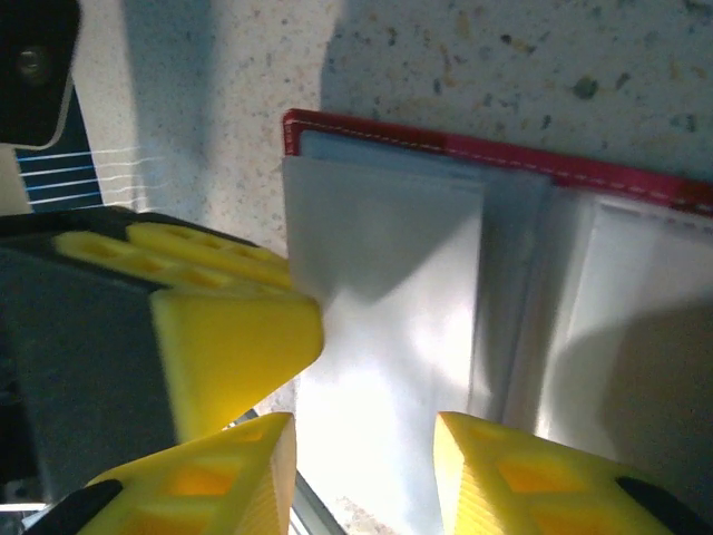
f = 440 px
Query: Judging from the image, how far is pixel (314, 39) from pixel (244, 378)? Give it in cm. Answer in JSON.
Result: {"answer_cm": 9.0}
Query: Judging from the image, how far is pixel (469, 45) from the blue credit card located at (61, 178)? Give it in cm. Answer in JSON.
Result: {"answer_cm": 64.2}
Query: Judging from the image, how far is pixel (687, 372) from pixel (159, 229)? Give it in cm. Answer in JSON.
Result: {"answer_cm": 13.1}
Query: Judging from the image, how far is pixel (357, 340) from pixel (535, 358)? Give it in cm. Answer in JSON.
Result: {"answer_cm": 4.8}
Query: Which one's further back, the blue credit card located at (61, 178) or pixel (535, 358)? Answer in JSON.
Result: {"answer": "blue credit card located at (61, 178)"}
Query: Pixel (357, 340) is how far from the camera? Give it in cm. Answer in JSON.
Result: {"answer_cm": 11.6}
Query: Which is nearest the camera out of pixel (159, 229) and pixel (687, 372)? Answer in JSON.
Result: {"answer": "pixel (687, 372)"}
